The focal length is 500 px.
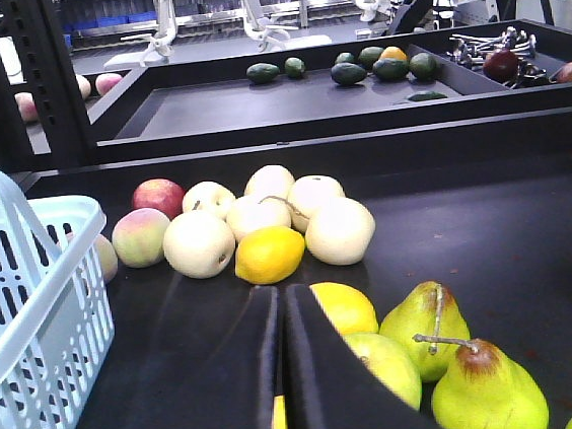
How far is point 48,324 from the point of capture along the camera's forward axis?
0.38 m

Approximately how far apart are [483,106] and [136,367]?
730 millimetres

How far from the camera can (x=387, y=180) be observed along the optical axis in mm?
822

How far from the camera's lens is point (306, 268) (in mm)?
619

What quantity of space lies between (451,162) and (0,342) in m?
0.71

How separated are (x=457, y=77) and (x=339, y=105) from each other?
29.6 cm

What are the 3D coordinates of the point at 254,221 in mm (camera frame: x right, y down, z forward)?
(-41, 9, 629)

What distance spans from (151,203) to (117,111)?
59.3 centimetres

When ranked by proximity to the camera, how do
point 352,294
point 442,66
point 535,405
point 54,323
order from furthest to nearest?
point 442,66
point 352,294
point 54,323
point 535,405

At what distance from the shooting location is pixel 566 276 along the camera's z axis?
553mm

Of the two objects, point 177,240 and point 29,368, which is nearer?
point 29,368

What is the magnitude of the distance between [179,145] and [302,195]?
0.34 metres

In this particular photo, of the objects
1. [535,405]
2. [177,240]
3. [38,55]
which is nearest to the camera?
[535,405]

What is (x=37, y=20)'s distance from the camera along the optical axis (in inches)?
29.60

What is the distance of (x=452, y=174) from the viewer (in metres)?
0.81

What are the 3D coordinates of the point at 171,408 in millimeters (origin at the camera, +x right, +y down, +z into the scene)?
(-15, 26, 69)

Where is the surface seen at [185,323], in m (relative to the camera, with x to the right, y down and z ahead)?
(-0.111, 0.120, 0.556)

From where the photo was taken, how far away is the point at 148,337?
21.31 inches

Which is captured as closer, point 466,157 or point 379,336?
point 379,336

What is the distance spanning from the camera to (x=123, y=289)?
62.7 centimetres

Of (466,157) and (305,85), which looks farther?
(305,85)

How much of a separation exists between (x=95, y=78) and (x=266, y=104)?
0.64 meters

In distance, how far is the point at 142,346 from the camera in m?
0.53
